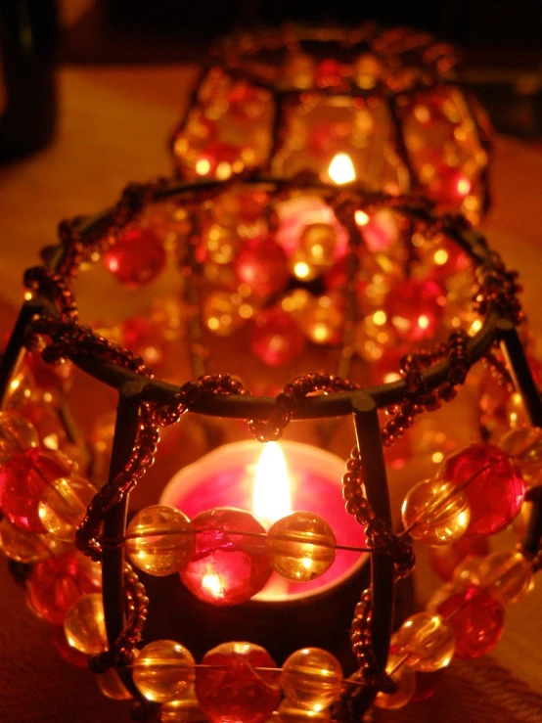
Give your best guess for how wide the candle flame near 271,486 is. A rough figure will do. ~6 millimetres
How long is the candle flame near 271,486 from one end to the other? A rough figure will do. ~16 millimetres
Please work out how wide the pink glass bead near 227,558 is. A rough figure will do. ~16 millimetres
